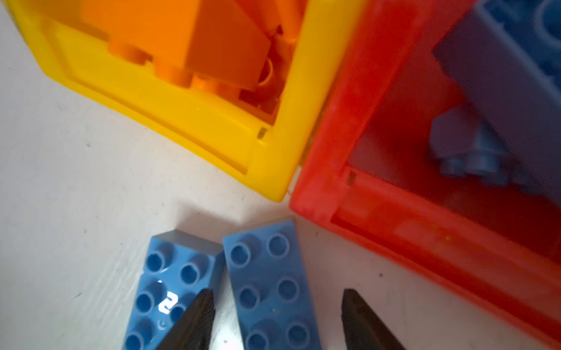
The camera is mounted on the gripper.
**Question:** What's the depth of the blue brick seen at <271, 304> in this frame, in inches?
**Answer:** 3.7

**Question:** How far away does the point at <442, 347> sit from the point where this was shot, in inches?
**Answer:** 4.2

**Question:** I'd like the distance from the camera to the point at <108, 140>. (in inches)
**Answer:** 5.1

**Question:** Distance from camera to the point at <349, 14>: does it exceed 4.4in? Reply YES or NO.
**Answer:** NO

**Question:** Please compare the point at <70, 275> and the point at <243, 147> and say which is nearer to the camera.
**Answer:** point at <243, 147>

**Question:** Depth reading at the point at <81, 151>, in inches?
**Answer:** 5.1

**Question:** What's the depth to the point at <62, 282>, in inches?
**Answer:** 4.9

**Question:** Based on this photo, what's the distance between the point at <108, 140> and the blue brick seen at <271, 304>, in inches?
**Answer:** 4.8

